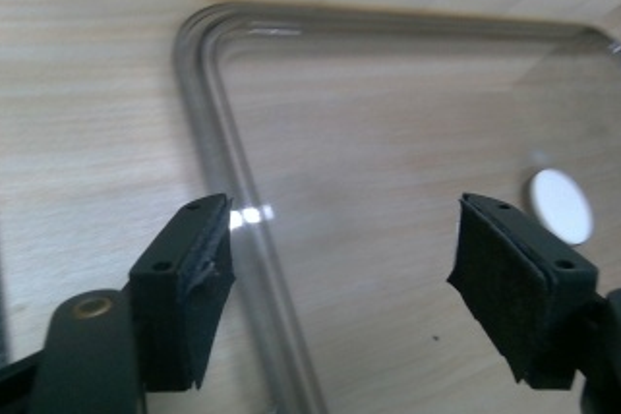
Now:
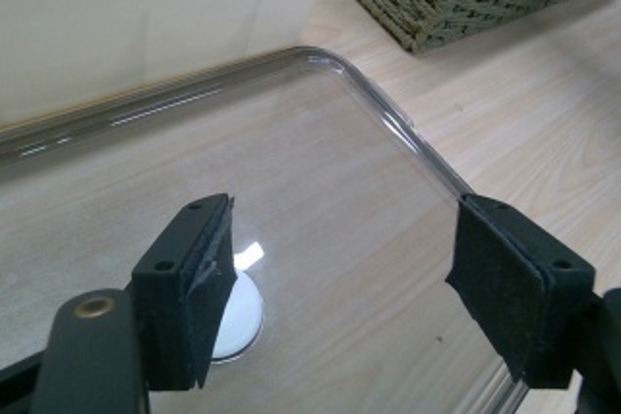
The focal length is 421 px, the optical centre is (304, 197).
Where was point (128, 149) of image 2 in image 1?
[489, 62]
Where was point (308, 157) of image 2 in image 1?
[600, 121]
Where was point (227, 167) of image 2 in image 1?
[550, 104]
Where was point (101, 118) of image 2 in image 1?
[471, 30]
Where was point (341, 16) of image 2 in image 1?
[615, 12]
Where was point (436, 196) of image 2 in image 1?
out of view
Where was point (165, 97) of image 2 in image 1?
[508, 31]
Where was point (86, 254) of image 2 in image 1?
[471, 130]
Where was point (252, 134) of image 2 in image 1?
[564, 85]
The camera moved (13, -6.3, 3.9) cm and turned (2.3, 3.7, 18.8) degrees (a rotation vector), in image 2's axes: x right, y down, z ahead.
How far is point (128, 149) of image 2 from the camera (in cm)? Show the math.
Match in image 1: (489, 62)
Lens distortion: small
Corrected for the turn = (489, 62) rotated by (-2.3, -3.7, -18.8) degrees = (407, 37)
Disparity in x = 407 - 128 = 279 px
Pixels from centre = 407 - 304 = 103 px
Depth = (focal length * move right - pixels from centre * move ahead) / disparity = (421 * 13 - 103 * 3.9) / 279 = (5473 - 401.7) / 279 = 5071.3 / 279 = 18.2 cm
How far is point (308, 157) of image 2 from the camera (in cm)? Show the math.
Match in image 1: (600, 121)
Lens distortion: small
Corrected for the turn = (600, 121) rotated by (-2.3, -3.7, -18.8) degrees = (524, 58)
Disparity in x = 524 - 308 = 216 px
Pixels from centre = 524 - 304 = 220 px
Depth = (focal length * move right - pixels from centre * move ahead) / disparity = (421 * 13 - 220 * 3.9) / 216 = (5473 - 858) / 216 = 4615 / 216 = 21.4 cm
